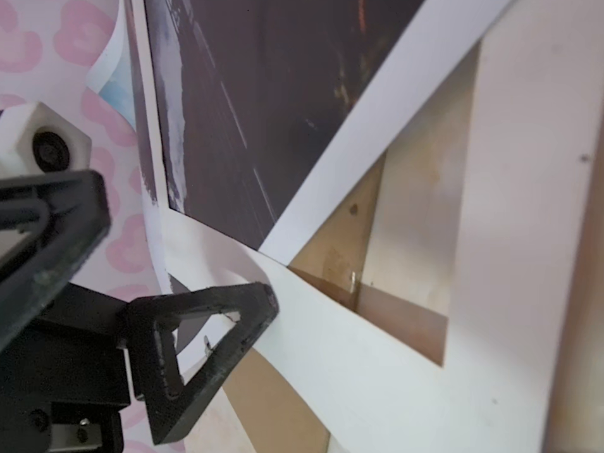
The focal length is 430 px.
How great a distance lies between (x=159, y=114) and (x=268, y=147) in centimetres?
16.2

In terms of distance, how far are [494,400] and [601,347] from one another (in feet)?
0.095

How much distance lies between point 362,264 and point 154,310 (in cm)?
12.0

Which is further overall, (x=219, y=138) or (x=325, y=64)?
(x=219, y=138)

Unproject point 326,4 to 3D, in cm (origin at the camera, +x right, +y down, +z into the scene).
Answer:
(0.8, -6.1, 13.0)

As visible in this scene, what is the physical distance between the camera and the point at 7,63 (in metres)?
0.392

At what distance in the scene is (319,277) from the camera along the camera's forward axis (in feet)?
0.504

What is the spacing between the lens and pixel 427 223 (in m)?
0.108

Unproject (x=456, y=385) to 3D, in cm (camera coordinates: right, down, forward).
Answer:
(4.0, 3.9, 10.5)

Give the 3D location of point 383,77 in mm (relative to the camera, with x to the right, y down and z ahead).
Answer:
(22, -36, 113)

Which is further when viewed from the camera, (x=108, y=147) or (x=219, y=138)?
(x=108, y=147)

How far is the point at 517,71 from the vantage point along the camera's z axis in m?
0.084

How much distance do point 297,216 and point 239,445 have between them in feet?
0.581

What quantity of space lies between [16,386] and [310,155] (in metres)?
0.123

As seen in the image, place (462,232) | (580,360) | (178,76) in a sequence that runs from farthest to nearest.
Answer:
(178,76), (462,232), (580,360)

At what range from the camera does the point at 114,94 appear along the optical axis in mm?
436

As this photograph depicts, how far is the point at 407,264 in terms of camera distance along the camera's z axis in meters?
0.116

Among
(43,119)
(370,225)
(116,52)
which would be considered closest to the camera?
(370,225)

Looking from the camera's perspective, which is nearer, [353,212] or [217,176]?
[353,212]

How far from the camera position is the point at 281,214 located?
0.171 meters

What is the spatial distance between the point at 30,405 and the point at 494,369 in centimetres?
14.7

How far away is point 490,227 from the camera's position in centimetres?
9.3

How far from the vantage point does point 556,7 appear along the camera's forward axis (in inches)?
3.01
